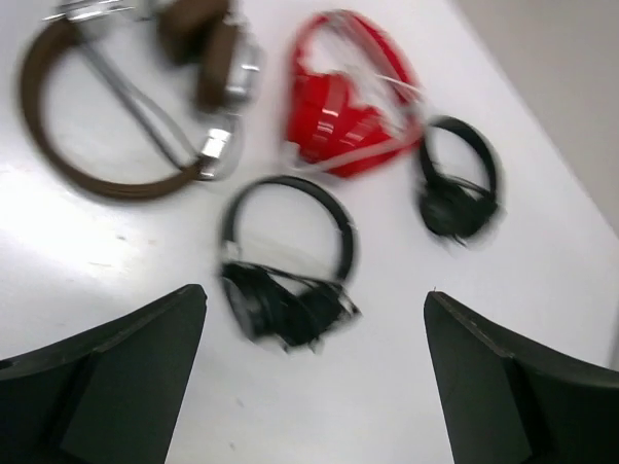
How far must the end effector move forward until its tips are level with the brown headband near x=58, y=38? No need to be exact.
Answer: 23 cm along the approach axis.
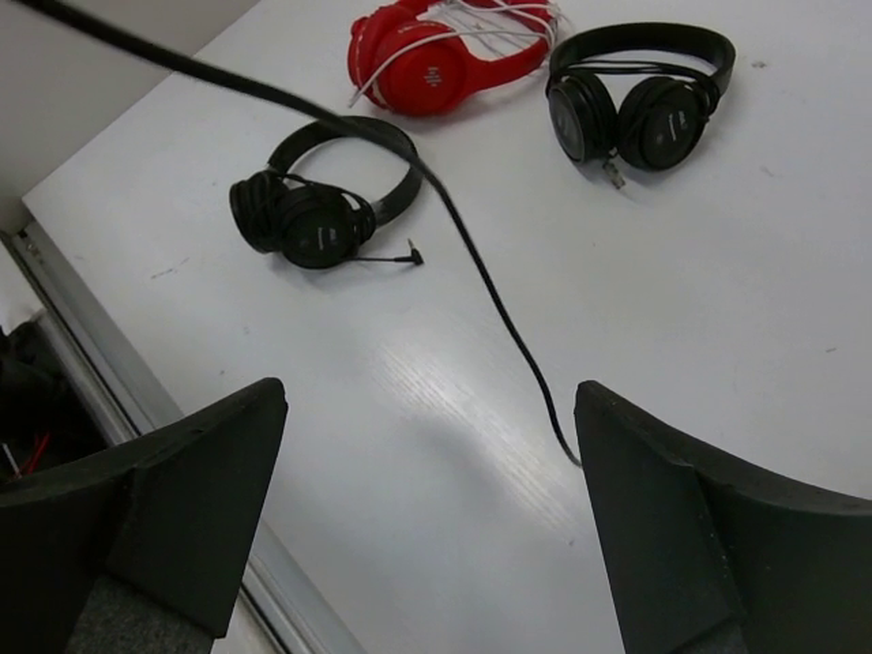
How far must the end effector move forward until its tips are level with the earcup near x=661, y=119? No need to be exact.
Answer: 29 cm along the approach axis.
